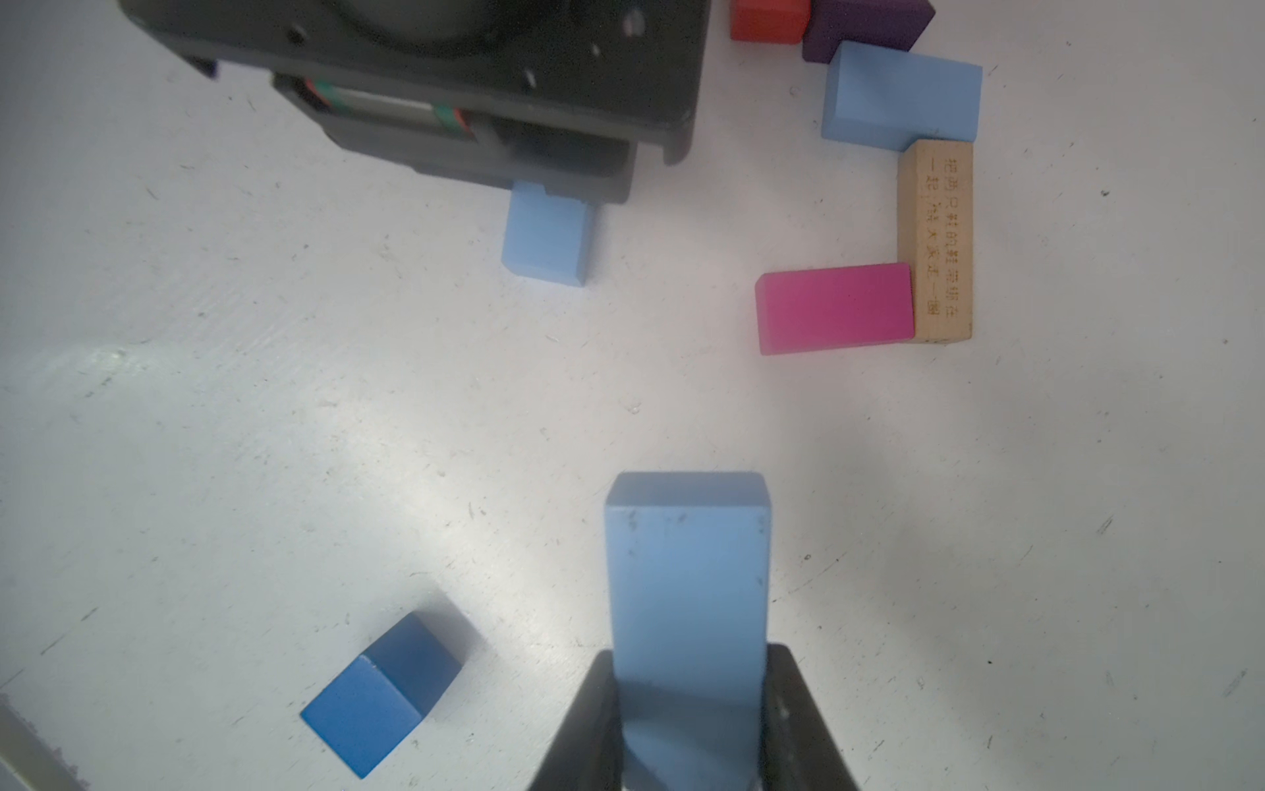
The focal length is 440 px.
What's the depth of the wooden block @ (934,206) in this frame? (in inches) About 6.8 in from the camera.
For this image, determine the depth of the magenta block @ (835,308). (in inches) Around 6.6 in.
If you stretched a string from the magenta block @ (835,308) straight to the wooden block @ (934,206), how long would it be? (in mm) Roughly 56 mm in a straight line.
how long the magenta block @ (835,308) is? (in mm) I'd guess 60 mm.
